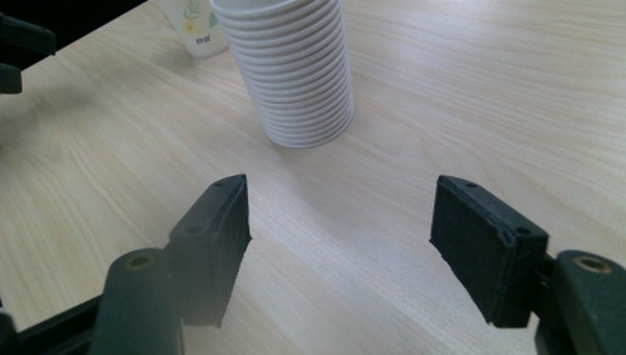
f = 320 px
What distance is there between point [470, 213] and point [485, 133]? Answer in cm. Straight line: 14.9 cm.
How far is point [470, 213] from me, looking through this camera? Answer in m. Estimated at 0.081 m.
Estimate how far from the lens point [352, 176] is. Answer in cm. 20.7 cm, roughly.
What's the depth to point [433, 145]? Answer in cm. I'd say 20.9 cm.
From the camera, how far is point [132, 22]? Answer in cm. Around 44.6 cm.
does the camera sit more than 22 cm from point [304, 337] nope
